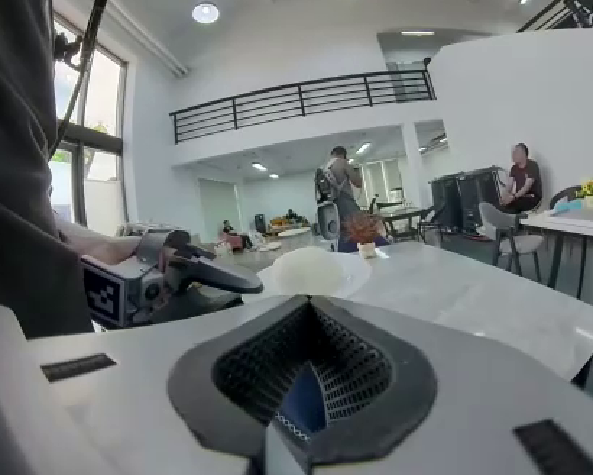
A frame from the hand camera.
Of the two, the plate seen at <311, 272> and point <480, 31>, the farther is point <480, 31>.
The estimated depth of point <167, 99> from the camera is 396 centimetres.
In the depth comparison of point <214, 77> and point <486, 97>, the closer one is point <486, 97>.
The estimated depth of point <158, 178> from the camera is 395 centimetres.
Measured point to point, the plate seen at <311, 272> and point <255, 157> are 549 centimetres apart.
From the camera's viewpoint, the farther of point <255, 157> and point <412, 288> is point <255, 157>.
